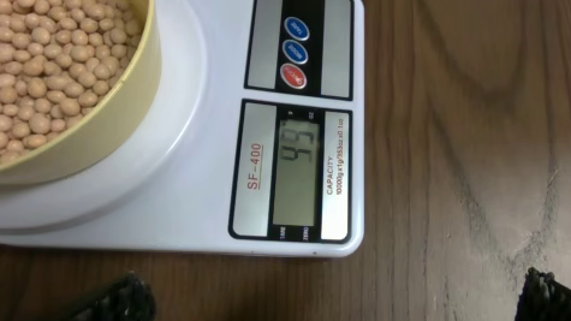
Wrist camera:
[request] Does the grey display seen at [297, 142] exceed the width that fits between gripper fingers opened to 5 centimetres? Reply YES or NO.
[reply] NO
[request] Relative to the scale seen at [231, 178], how far left/right, up/down and forward/back is the grey display seen at [297, 142], using the camera's directions? A rough figure will do.
[reply] right by 3 centimetres, up by 2 centimetres, forward by 1 centimetre
